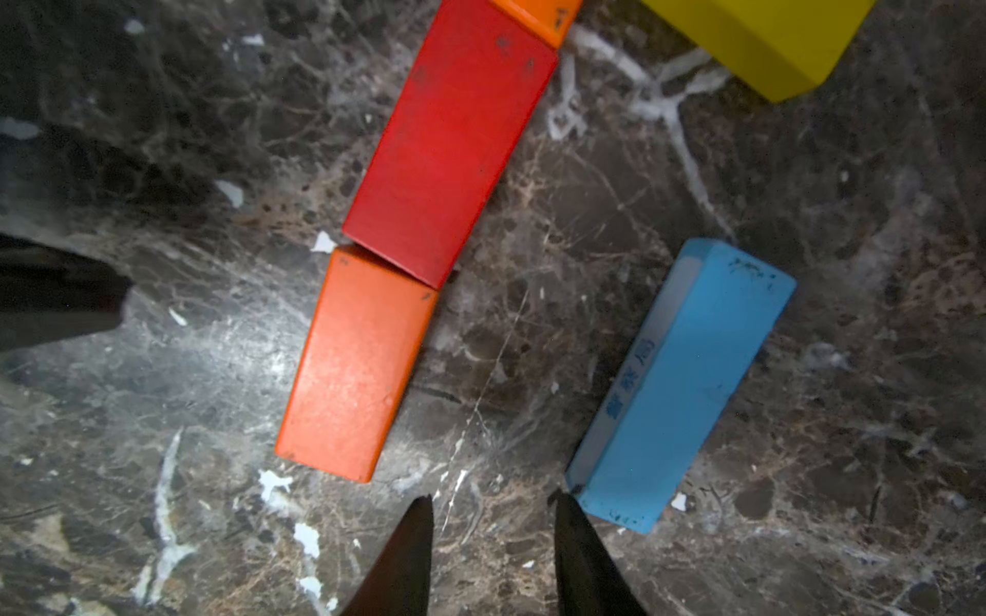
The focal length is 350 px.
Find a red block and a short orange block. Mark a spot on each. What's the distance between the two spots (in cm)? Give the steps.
Red block: at (484, 65), depth ≈ 8.1 cm
Short orange block: at (375, 309), depth ≈ 9.3 cm
Difference across the image ≈ 6.1 cm
Depth difference = 9.3 − 8.1 = 1.2 cm
Straight-line distance = √(difference across the image² + depth difference²) = √(6.1² + 1.2²) = 6.2 cm
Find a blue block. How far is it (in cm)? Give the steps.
Position in the image: (724, 296)
Edge pixels: (603, 518), (746, 254)
Size in the image = √((746 − 603)² + (518 − 254)²) = 300 px
Physical size ≈ 8.6 cm
Depth = focal length × physical size / size in the image = 350 × 8.6 / 300 = 10.0 cm
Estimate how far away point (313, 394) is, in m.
0.098
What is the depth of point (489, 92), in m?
0.082
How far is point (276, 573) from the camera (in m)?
0.129
